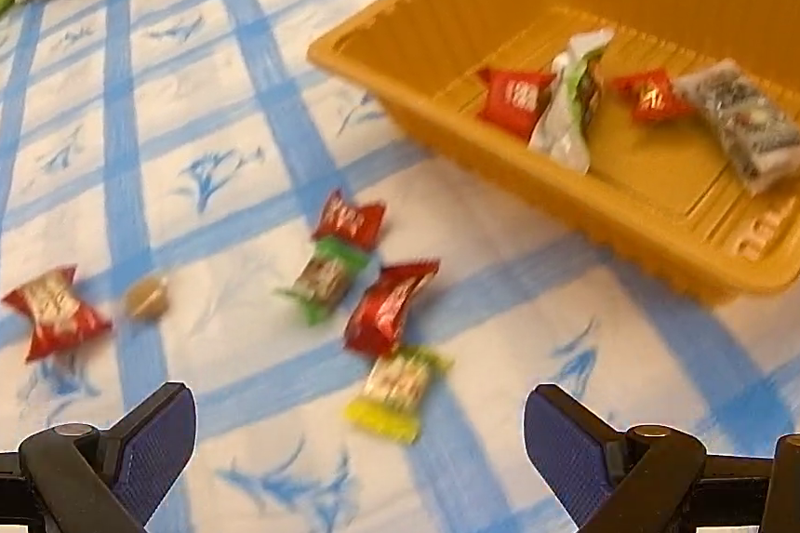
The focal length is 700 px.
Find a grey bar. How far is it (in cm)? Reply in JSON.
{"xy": [753, 126], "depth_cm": 29.9}
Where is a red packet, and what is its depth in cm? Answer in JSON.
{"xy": [513, 94], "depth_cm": 35.6}
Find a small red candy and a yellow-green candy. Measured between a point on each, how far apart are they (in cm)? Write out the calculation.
Small red candy: at (651, 96), depth: about 33.6 cm
Yellow-green candy: at (397, 392), depth: about 27.6 cm
Difference in the image plane: about 19.2 cm
Depth difference = 33.6 - 27.6 = 6.0 cm
Straight-line distance = sqrt(difference in the image plane^2 + depth difference^2) = sqrt(19.2^2 + 6.0^2) = 20.1 cm
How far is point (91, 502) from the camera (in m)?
0.072
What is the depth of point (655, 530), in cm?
6.6
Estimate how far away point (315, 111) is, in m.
0.440
